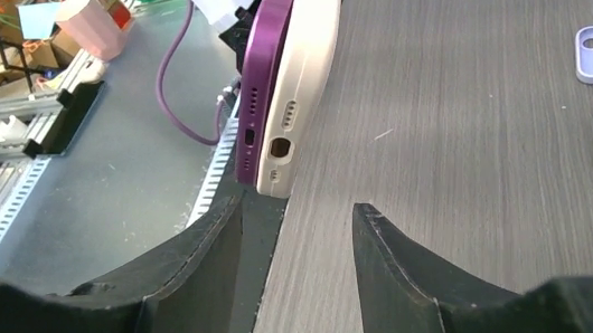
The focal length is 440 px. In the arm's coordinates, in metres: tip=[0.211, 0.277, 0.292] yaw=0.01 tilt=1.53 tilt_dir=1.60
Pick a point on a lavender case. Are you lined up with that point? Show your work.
Lavender case: at (269, 30)
Going straight down, the gripper lands at: (295, 211)
Gap right in the picture ≈ 0.016 m, after correcting for the viewing angle (in raw pixels, the point is left of the landing spot)
Gap up in the picture ≈ 0.011 m
Picture right, in the arm's axes = (cos(yaw), sin(yaw)) = (cos(0.01), sin(0.01)) = (1.000, 0.010)
Picture up, in the arm's axes = (-sin(yaw), cos(yaw)) = (-0.010, 1.000)
Move = gap right × picture right + gap up × picture up = 0.016 × (1.000, 0.010) + 0.011 × (-0.010, 1.000) = (0.016, 0.011) m
Target = tip + move = (0.211, 0.277) + (0.016, 0.011) = (0.227, 0.288) m
Distance to move = √(0.016² + 0.011²) = 0.019 m
Lined up (within 0.02 m)? 0.019 < 0.02, so yes
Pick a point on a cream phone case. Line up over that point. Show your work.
Cream phone case: at (310, 41)
Going straight down, the gripper lands at: (295, 211)
Gap right in the picture ≈ 0.025 m
Gap up in the picture ≈ 0.008 m
Picture right, in the arm's axes = (cos(yaw), sin(yaw)) = (cos(0.01), sin(0.01)) = (1.000, 0.010)
Picture up, in the arm's axes = (-sin(yaw), cos(yaw)) = (-0.010, 1.000)
Move = gap right × picture right + gap up × picture up = 0.025 × (1.000, 0.010) + 0.008 × (-0.010, 1.000) = (0.025, 0.008) m
Target = tip + move = (0.211, 0.277) + (0.025, 0.008) = (0.236, 0.285) m
Distance to move = √(0.025² + 0.008²) = 0.026 m
Already lined up (within 0.02 m)? 0.026 ≥ 0.02, so no
